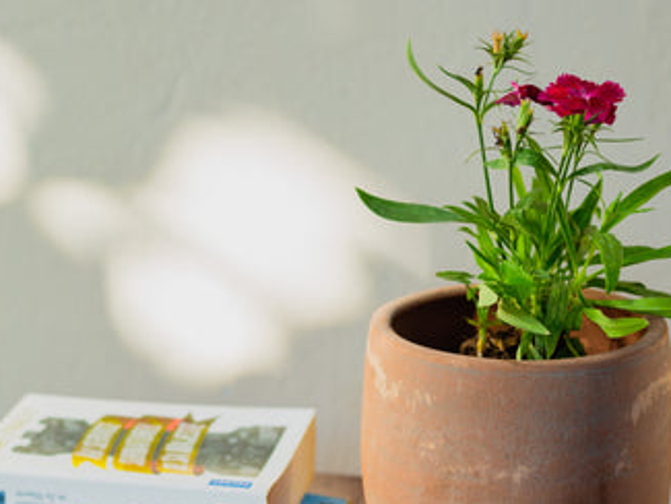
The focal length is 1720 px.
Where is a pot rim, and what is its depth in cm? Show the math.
Pixel: (504, 364)
Edges: (372, 323), (667, 339)
Apparent size = sqrt((667 - 372)^2 + (339 - 323)^2) = 295 px
Physical size ≈ 14.8 cm
Distance from the camera = focal length * physical size / apparent size = 1720 * 14.8 / 295 = 86.3 cm
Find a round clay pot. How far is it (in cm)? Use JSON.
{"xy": [515, 474], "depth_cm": 83.1}
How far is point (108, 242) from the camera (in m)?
1.173
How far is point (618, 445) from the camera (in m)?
0.836
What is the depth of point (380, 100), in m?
1.083
